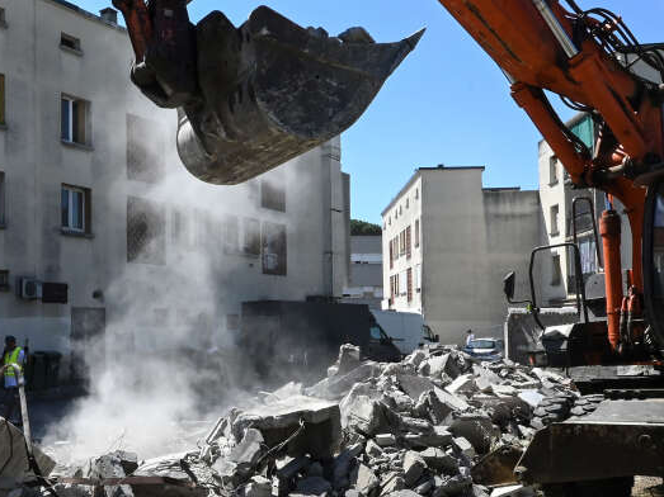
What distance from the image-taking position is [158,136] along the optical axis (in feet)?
78.2

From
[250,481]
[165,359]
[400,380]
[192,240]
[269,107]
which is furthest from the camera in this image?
[192,240]

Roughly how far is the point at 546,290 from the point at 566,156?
57.8 inches

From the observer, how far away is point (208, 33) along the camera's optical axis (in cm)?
518

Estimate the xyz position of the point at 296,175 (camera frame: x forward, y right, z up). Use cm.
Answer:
(2858, -140, 244)

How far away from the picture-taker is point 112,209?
22.5m

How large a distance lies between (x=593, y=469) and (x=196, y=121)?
3755 millimetres

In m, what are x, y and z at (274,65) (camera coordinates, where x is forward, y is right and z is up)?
(5.20, -0.39, 1.12)

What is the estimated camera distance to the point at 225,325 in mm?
24027

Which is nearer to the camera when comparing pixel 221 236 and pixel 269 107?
pixel 269 107

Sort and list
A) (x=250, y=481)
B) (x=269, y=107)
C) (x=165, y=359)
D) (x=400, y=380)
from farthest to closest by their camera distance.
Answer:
(x=165, y=359) > (x=400, y=380) > (x=250, y=481) > (x=269, y=107)

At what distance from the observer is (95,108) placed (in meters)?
22.8

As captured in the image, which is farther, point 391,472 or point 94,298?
point 94,298

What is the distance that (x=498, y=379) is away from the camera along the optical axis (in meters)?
11.7

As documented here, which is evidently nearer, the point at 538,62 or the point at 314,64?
the point at 314,64

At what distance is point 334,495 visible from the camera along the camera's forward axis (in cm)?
684

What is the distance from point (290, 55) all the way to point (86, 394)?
1442 centimetres

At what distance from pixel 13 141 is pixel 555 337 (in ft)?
53.9

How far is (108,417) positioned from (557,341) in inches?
320

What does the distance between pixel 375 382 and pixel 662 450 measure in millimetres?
3888

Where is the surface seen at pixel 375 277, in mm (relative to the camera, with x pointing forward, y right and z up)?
(64220, 2697, -2196)

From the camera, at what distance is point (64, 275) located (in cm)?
2103

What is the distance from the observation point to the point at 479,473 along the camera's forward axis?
8.03 metres
